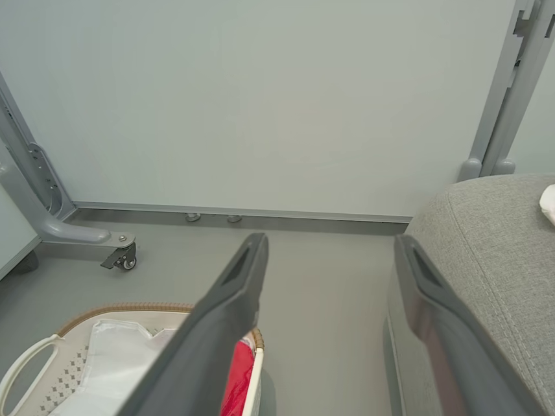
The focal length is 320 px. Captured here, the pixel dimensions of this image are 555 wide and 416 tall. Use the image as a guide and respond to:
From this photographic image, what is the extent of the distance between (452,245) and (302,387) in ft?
1.149

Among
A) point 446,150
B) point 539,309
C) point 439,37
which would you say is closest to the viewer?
point 539,309

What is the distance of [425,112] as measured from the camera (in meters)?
0.574

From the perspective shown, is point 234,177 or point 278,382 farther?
point 234,177

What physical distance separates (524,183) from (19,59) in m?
0.882

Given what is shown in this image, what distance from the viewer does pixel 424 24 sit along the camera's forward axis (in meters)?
0.495

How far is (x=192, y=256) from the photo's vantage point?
77.7 centimetres

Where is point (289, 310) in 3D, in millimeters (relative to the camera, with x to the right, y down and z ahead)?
(25, 205, 626)

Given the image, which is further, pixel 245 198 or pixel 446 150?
pixel 245 198

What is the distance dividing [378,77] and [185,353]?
1.936ft

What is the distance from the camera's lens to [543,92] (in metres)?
0.510

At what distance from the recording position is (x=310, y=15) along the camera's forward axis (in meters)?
0.522

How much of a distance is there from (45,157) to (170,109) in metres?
0.347

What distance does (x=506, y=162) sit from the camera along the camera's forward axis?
58.9 cm

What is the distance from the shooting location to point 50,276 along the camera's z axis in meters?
0.769

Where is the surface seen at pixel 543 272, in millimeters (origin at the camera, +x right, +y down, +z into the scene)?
(218, 53, 230)

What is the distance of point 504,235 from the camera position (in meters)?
0.275

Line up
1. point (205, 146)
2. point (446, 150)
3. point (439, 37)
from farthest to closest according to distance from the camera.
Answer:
point (205, 146) → point (446, 150) → point (439, 37)

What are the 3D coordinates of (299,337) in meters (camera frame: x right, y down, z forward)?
(0.042, 0.240, 0.576)

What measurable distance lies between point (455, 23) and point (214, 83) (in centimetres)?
43.2

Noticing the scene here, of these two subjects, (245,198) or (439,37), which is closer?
(439,37)

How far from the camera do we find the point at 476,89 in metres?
0.532

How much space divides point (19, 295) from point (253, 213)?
20.77 inches
